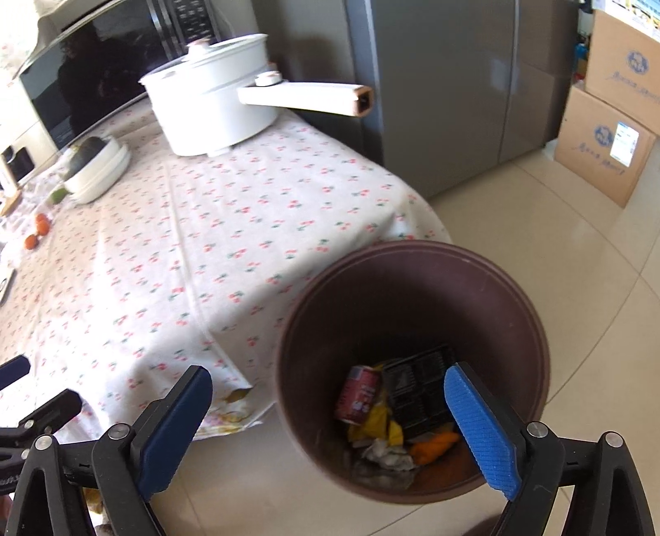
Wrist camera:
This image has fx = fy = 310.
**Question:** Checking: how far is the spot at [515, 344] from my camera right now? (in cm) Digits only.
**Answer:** 28.0

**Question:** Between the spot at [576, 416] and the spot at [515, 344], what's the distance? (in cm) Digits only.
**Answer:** 35.3

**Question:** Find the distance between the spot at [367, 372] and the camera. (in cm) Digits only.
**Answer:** 43.0

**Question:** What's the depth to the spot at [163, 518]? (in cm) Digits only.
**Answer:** 39.5

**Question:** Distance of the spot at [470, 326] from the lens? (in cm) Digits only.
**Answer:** 35.6

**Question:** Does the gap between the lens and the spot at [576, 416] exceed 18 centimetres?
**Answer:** Yes

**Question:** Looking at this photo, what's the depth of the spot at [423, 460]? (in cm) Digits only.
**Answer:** 37.8

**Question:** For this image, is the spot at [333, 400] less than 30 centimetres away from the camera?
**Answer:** No

